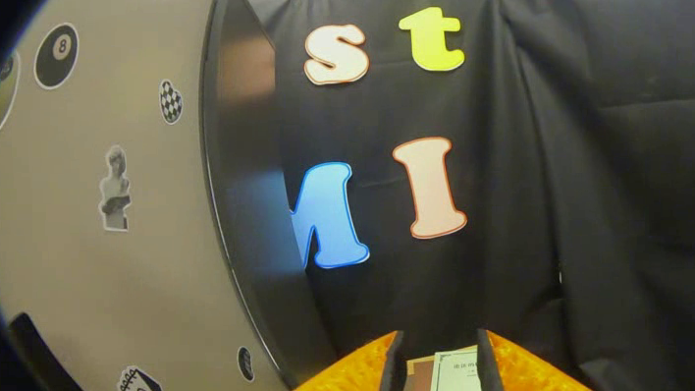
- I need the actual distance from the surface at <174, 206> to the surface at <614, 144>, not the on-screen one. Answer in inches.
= 14.0
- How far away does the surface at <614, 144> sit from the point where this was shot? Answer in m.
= 0.223
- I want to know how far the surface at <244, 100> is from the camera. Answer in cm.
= 18.9
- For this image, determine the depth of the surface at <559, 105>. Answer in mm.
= 284
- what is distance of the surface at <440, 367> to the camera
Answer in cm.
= 24.5
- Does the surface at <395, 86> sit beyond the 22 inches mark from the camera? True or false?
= false
